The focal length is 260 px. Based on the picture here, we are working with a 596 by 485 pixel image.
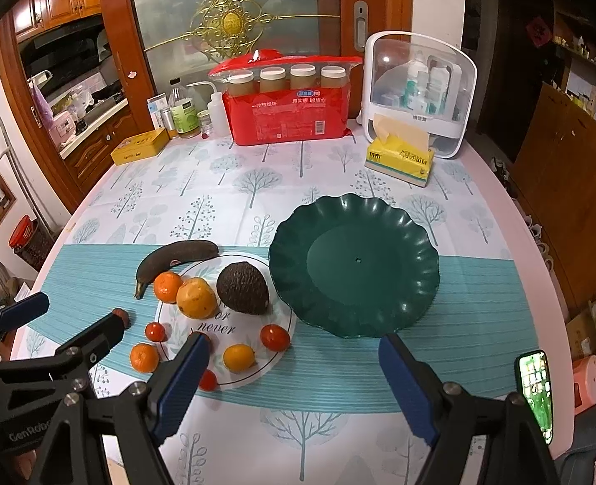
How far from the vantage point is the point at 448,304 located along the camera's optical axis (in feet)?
1.006

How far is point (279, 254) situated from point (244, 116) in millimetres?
364

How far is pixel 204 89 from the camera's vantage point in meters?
0.595

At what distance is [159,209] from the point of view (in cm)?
47.0

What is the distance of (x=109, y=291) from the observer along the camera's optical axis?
1.138ft

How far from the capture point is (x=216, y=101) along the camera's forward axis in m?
0.586

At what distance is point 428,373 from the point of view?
80 mm

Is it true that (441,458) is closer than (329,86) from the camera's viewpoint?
Yes

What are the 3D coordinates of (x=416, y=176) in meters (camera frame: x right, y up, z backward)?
(0.235, 0.134, -0.457)

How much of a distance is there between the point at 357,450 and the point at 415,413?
0.206 m

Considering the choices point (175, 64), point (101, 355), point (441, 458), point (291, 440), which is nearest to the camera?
point (441, 458)

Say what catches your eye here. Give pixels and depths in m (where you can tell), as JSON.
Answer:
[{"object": "avocado", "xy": [242, 288], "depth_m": 0.288}, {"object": "dark banana", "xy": [177, 255], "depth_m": 0.356}, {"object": "empty green plate", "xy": [353, 265], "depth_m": 0.350}, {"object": "white printed plate", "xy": [246, 379], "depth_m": 0.261}, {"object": "phone", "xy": [536, 393]}, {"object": "kumquat", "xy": [238, 356], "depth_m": 0.255}]

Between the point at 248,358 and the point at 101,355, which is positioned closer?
the point at 101,355

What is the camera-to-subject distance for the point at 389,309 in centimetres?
29.7

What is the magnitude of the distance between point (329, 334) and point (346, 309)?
39 millimetres

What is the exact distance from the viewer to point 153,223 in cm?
44.4

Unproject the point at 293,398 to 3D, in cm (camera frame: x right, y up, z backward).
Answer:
(-0.4, -17.2, -24.6)

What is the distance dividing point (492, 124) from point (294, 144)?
306.3cm
